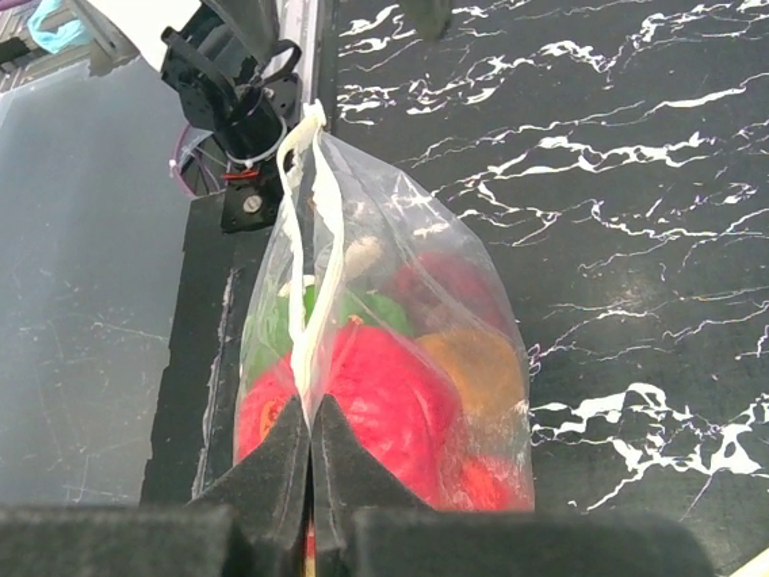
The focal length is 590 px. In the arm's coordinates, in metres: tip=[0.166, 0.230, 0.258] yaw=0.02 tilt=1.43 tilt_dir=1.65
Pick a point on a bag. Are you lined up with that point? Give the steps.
Bag: pixel (383, 331)
Where the gripper would land, going straight down: (457, 561)
Error right in the image ~ 0.021 m (as if seen from straight overhead; perspective puts the point's pixel left of the landing spot)
Error up in the image ~ 0.028 m
Image right, in the arm's axes = (cos(yaw), sin(yaw)) = (cos(0.02), sin(0.02)) = (1.000, 0.020)
Image up, in the arm's axes = (-sin(yaw), cos(yaw)) = (-0.020, 1.000)
Move = error right * image right + error up * image up = 0.021 * (1.000, 0.020) + 0.028 * (-0.020, 1.000) = (0.020, 0.028) m
New position = tip + move = (0.166, 0.230) + (0.020, 0.028) = (0.186, 0.258) m
Length of the move = sqrt(0.020**2 + 0.028**2) = 0.034 m
Lined up (within 0.02 m)? 0.034 >= 0.02, so no
